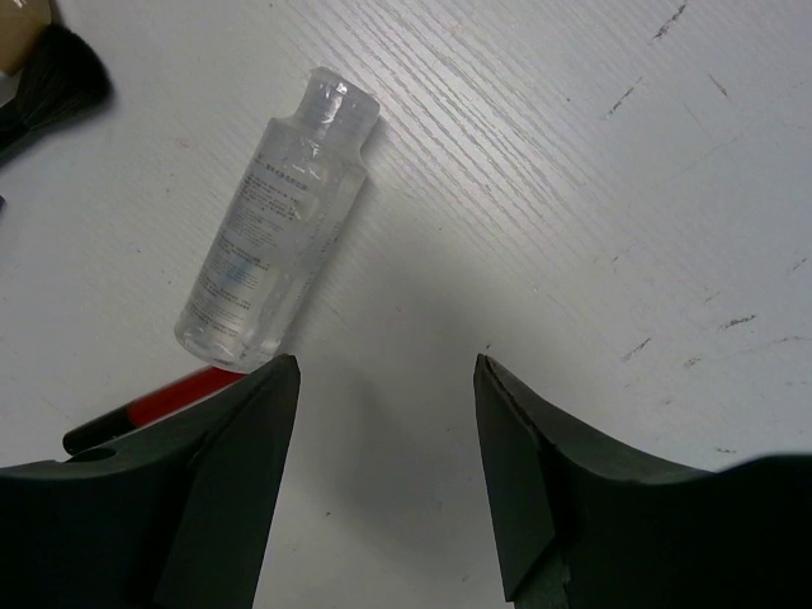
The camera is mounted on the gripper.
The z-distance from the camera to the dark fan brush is 19.8 centimeters.
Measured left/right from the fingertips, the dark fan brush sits 13.2 centimeters to the left.
